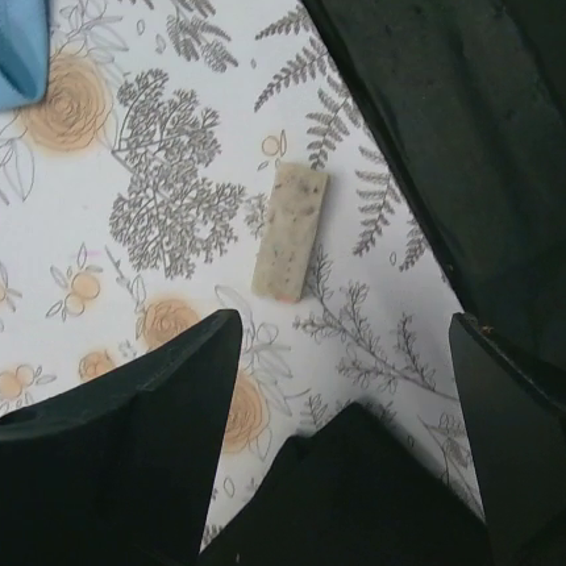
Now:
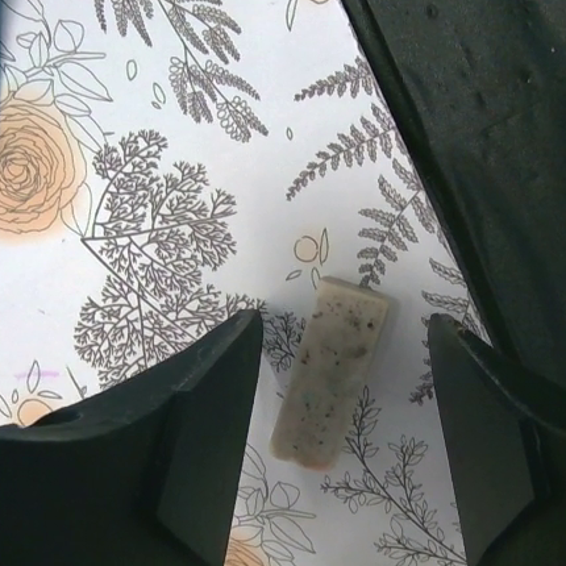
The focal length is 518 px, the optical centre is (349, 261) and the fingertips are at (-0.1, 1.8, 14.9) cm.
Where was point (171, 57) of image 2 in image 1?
[168, 15]
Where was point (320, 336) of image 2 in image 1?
[281, 201]
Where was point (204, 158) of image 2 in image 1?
[195, 86]
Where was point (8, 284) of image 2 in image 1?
[61, 189]
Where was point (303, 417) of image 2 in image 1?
[273, 262]
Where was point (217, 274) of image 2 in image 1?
[209, 169]
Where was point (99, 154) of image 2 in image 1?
[121, 89]
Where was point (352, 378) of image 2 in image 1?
[305, 230]
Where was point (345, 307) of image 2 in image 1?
[297, 179]
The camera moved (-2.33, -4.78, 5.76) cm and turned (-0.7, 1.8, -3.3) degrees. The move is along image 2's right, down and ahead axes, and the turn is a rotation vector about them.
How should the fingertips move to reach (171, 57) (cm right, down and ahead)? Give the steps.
In image 1: (168, 15)
Lens distortion: small
With the camera's turn undone = (168, 15) rotated by (0.7, -1.8, 3.3) degrees = (163, -6)
Shift in y = -6 − 57 = -63 px
Pixels from centre = -6 − 261 = -267 px
Depth = (focal length × move down − pixels from centre × move ahead) ÷ shift = (518 × (-4.78) − (-267) × 5.76) ÷ (-63) = (-2476.04 − (-1537.92)) ÷ (-63) = -938.12 ÷ (-63) = 14.9 cm
Right of the camera = (x − centre x) × depth ÷ focal length = (171 − 349) × 14.9 ÷ 518 = -5.1 cm
Down from the camera = (y − centre y) × depth ÷ focal length = (57 − 261) × 14.9 ÷ 518 = -5.9 cm
From the fingertips = (right, down, depth) − fingertips = (-5.1, -5.9, 14.9) − (-0.1, 1.8, 14.9) = (-5.0, -7.7, 0.0) cm
Between the fingers? no
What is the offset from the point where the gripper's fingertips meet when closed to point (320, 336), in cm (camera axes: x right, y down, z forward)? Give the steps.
In image 1: (281, 201)
Lens distortion: small
With the camera's turn undone = (281, 201) rotated by (0.7, -1.8, 3.3) degrees = (268, 190)
Shift in y = 190 − 336 = -146 px
Pixels from centre = 190 − 261 = -71 px
Depth = (focal length × move down − pixels from centre × move ahead) ÷ shift = (518 × (-4.78) − (-71) × 5.76) ÷ (-146) = (-2476.04 − (-408.96)) ÷ (-146) = -2067.08 ÷ (-146) = 14.2 cm
Right of the camera = (x − centre x) × depth ÷ focal length = (320 − 349) × 14.2 ÷ 518 = -0.8 cm
Down from the camera = (y − centre y) × depth ÷ focal length = (336 − 261) × 14.2 ÷ 518 = 2.1 cm
From the fingertips = (right, down, depth) − fingertips = (-0.8, 2.1, 14.2) − (-0.1, 1.8, 14.9) = (-0.7, 0.3, -0.7) cm
Between the fingers? yes
